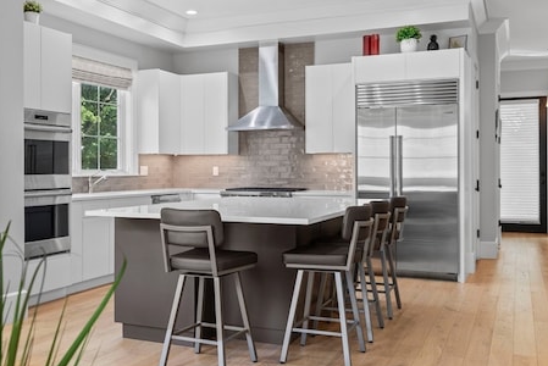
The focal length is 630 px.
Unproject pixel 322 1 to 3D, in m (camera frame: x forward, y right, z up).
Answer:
(6.75, 0.52, 1.95)

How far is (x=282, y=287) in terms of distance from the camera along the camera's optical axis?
13.0 ft

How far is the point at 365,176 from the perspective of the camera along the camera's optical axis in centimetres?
660

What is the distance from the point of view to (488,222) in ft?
26.6

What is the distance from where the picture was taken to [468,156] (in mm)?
6637

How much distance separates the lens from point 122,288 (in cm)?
421

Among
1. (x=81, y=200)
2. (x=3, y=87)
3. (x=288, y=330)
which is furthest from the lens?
(x=81, y=200)

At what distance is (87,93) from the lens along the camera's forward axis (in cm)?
677

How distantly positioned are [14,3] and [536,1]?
210 inches

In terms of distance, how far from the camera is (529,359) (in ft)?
12.6

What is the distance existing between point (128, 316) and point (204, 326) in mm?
714

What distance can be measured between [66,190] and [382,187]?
314 cm

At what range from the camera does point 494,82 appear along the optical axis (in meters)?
7.98

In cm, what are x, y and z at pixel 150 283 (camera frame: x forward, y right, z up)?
(412, -81, -66)

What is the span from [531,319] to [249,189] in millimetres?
3491

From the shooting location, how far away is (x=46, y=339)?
417cm

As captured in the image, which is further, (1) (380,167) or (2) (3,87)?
(1) (380,167)

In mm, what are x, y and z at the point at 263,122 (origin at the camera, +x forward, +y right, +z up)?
(7142, -126, 687)

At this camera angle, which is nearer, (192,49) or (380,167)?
(380,167)

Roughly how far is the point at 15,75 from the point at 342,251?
2692 millimetres

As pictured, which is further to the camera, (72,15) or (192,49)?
(192,49)

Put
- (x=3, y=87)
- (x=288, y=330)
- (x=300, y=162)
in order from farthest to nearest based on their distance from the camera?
(x=300, y=162) → (x=3, y=87) → (x=288, y=330)

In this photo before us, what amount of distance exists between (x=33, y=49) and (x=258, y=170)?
134 inches
